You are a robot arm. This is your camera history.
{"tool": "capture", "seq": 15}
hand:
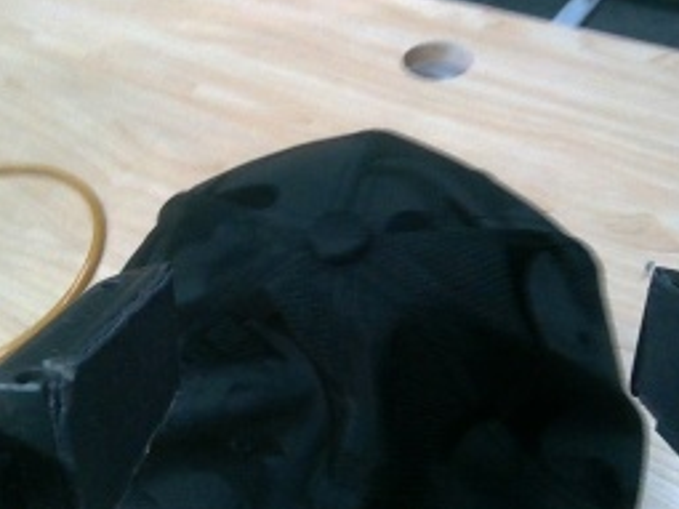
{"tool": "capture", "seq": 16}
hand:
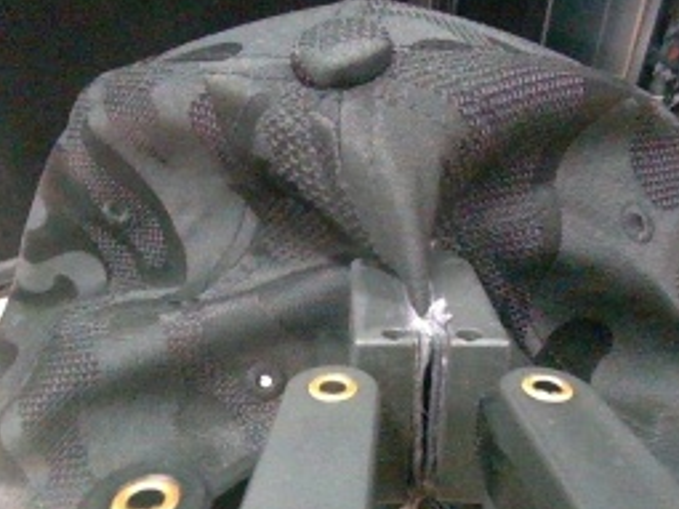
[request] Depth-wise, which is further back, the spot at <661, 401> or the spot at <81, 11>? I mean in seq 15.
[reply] the spot at <81, 11>
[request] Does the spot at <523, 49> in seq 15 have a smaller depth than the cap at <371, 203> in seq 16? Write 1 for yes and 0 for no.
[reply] 0
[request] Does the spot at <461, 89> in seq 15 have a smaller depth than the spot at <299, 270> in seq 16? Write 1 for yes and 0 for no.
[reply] 0
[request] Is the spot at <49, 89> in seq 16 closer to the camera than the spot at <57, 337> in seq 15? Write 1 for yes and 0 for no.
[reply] 0
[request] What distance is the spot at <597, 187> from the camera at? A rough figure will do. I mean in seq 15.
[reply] ~33 cm
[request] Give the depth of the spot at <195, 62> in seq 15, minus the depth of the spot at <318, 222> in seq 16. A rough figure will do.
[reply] 34 cm
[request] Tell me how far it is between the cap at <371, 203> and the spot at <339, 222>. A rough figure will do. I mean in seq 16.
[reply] ~1 cm
